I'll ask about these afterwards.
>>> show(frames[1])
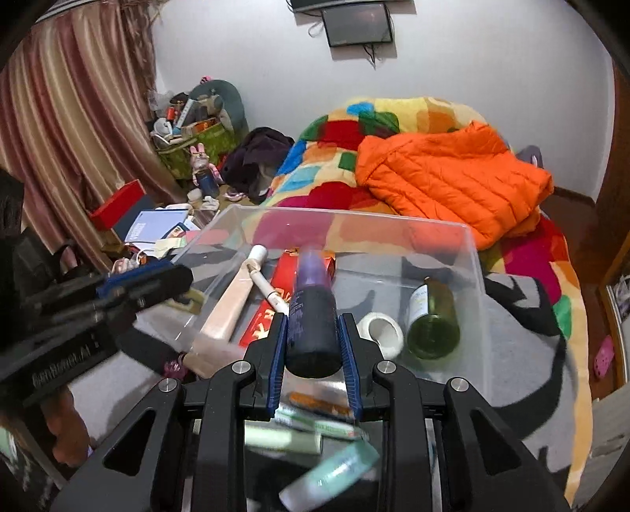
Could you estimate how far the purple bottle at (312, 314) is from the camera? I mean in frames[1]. 0.11 m or so.
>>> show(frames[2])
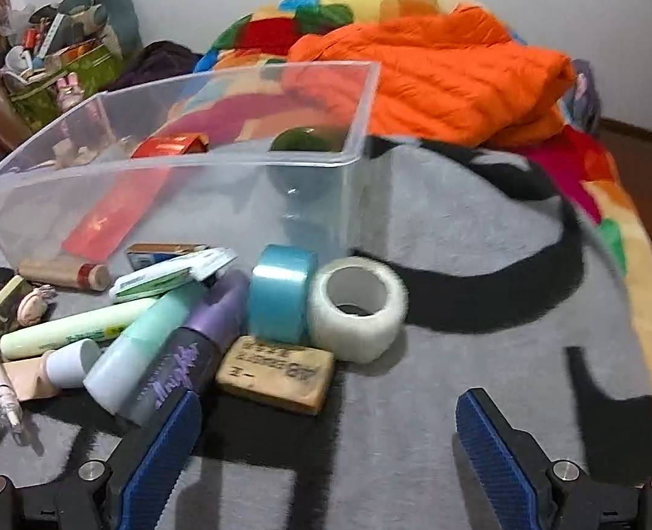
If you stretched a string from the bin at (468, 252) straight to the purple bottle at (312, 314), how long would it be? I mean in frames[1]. Roughly 0.14 m in a straight line.
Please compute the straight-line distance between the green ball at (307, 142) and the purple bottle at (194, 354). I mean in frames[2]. Around 0.12 m.
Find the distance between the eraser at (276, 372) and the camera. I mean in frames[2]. The eraser at (276, 372) sits about 0.13 m away.
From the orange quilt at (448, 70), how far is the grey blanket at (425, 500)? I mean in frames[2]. Close to 0.51 m.
